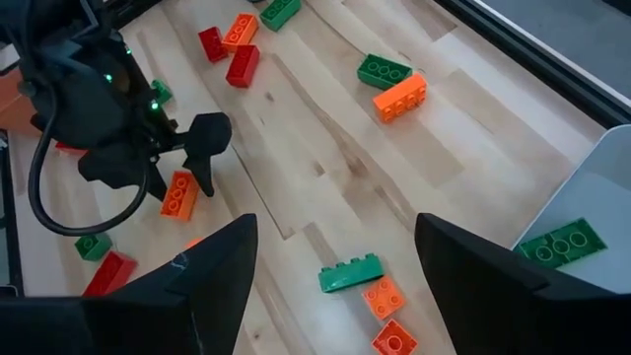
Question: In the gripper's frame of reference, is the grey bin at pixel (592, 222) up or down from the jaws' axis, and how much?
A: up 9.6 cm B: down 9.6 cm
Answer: B: down 9.6 cm

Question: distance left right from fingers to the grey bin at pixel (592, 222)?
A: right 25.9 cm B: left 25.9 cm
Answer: A: right 25.9 cm

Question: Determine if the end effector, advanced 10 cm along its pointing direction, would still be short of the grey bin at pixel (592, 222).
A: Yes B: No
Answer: A: Yes

